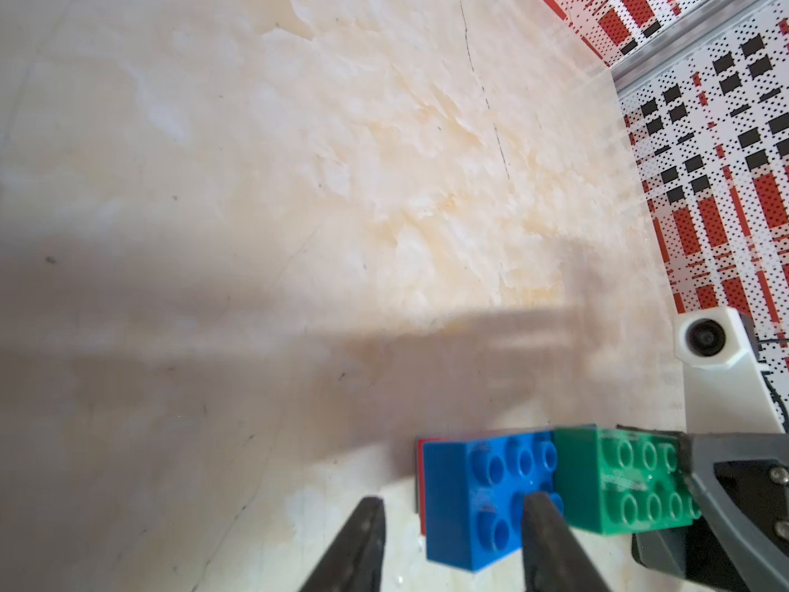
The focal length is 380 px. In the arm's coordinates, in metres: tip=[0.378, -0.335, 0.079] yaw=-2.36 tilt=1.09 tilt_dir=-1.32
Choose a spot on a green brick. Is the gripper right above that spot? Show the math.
Green brick: pixel (619, 480)
Going straight down, the gripper lands at: (327, 501)
Error right in the image ≈ 0.070 m
Error up in the image ≈ 0.007 m
Image right, in the arm's axes = (cos(yaw), sin(yaw)) = (cos(-2.36), sin(-2.36)) = (-0.710, -0.704)
Image up, in the arm's axes = (-sin(yaw), cos(yaw)) = (0.704, -0.710)
Move = error right · image right + error up · image up = 0.070 · (-0.710, -0.704) + 0.007 · (0.704, -0.710) = (-0.045, -0.054) m
Target = tip + move = (0.378, -0.335) + (-0.045, -0.054) = (0.333, -0.389) m
Distance to move = √((-0.045)² + (-0.054)²) = 0.070 m
Lined up (within 0.02 m)? 0.070 ≥ 0.02, so no
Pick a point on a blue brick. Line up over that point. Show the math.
Blue brick: pixel (481, 473)
Going straight down, the gripper lands at: (327, 501)
Error right in the image ≈ 0.016 m
Error up in the image ≈ 0.009 m
Image right, in the arm's axes = (cos(yaw), sin(yaw)) = (cos(-2.36), sin(-2.36)) = (-0.710, -0.704)
Image up, in the arm's axes = (-sin(yaw), cos(yaw)) = (0.704, -0.710)
Move = error right · image right + error up · image up = 0.016 · (-0.710, -0.704) + 0.009 · (0.704, -0.710) = (-0.005, -0.018) m
Target = tip + move = (0.378, -0.335) + (-0.005, -0.018) = (0.373, -0.353) m
Distance to move = √((-0.005)² + (-0.018)²) = 0.019 m
Lined up before the move (within 0.02 m)? 0.019 < 0.02, so yes
